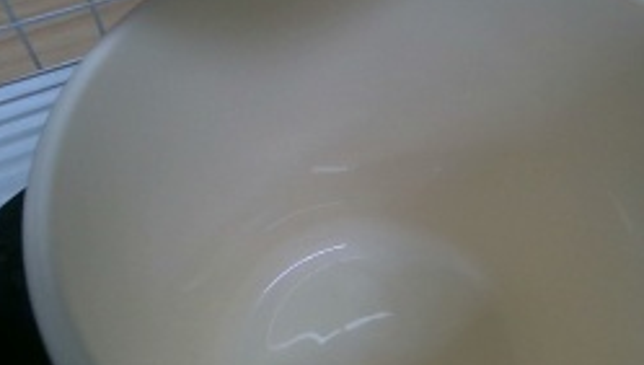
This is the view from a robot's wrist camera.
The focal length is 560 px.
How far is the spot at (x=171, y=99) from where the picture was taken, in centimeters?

The camera is 8.8 centimeters from the spot at (x=171, y=99).

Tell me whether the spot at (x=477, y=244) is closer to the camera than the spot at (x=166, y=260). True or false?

False.

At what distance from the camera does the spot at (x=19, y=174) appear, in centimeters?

Close to 17.0 centimeters.

